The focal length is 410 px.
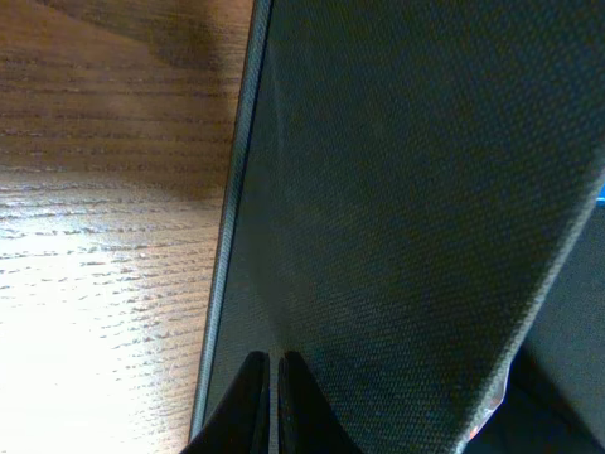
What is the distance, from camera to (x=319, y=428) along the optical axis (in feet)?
0.200

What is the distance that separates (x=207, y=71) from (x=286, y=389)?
0.075 m

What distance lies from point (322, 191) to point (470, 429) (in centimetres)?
4.9

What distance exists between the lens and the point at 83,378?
11.7cm

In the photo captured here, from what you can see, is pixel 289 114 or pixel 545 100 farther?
pixel 289 114

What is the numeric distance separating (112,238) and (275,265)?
0.043 m

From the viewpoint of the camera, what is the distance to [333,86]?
8.1 centimetres

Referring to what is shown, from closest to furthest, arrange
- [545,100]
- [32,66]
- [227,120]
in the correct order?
[545,100] < [32,66] < [227,120]

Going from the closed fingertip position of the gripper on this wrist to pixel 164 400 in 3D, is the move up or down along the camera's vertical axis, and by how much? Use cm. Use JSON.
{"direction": "down", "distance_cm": 2.7}

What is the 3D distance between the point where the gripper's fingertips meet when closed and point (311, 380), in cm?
2.0

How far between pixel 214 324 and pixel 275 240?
0.049 m

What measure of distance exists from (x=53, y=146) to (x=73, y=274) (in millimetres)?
34

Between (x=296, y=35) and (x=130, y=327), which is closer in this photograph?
(x=296, y=35)

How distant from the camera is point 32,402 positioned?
111 mm

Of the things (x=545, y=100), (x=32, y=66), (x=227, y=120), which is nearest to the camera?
(x=545, y=100)

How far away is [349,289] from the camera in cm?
8.0

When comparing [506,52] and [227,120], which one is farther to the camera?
[227,120]

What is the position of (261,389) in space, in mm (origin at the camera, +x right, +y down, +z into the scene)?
(-8, 31, 78)

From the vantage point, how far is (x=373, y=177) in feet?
0.242

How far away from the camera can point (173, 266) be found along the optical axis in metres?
0.118

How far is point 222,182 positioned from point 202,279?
3.2 centimetres

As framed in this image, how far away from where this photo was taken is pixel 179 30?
0.091 metres

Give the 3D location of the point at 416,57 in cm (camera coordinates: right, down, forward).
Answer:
(1.7, -2.6, 6.4)

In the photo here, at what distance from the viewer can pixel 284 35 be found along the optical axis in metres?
0.093

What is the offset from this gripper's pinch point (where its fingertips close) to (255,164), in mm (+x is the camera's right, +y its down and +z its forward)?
(-4, -50, 13)

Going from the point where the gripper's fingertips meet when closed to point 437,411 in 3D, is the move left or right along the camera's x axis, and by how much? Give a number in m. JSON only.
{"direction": "right", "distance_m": 0.029}

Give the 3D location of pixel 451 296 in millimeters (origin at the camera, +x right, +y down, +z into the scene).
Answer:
(22, 10, 62)
